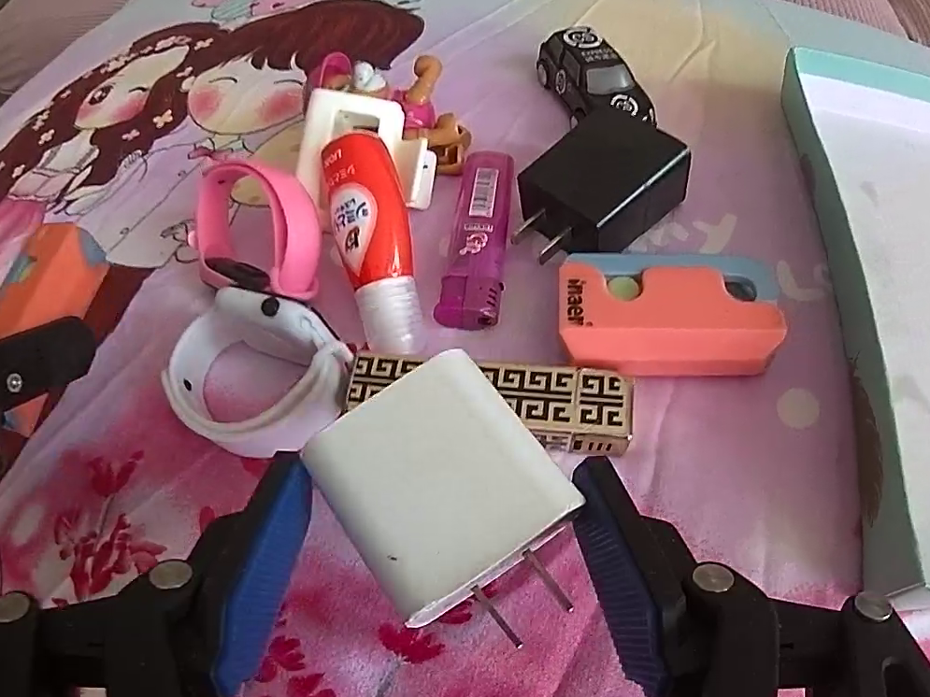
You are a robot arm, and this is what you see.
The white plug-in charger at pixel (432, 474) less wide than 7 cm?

Yes

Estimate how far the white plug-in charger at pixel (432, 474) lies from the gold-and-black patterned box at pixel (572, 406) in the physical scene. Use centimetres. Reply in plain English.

Straight-line distance, the gold-and-black patterned box at pixel (572, 406) to the white plug-in charger at pixel (432, 474): 5.7 cm.

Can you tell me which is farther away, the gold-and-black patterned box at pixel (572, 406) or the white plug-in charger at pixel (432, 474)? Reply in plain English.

Out of the gold-and-black patterned box at pixel (572, 406) and the white plug-in charger at pixel (432, 474), the one further from the camera is the gold-and-black patterned box.

